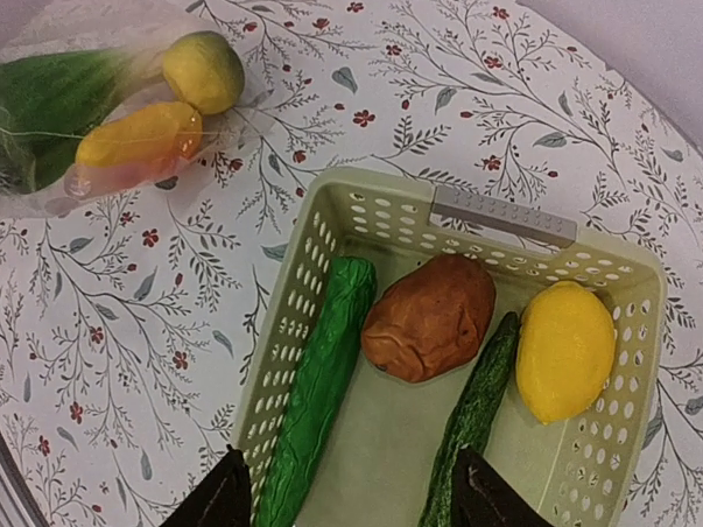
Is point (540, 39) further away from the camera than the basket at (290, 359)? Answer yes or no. Yes.
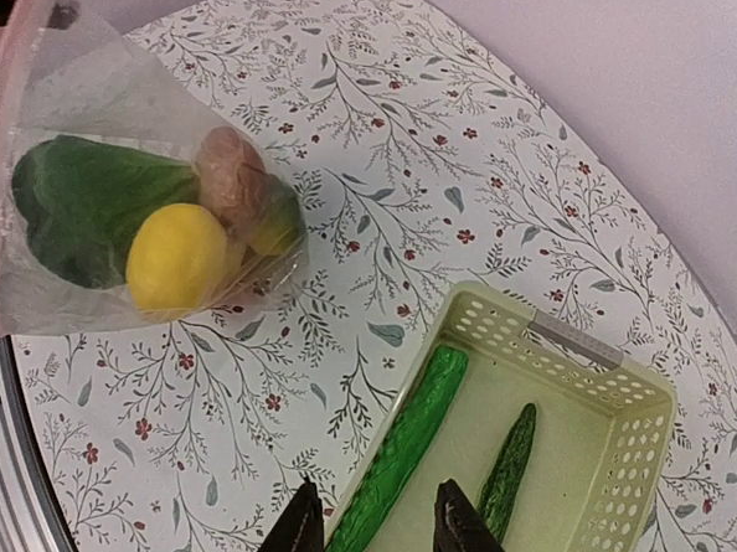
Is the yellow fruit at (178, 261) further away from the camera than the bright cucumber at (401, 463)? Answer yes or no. No.
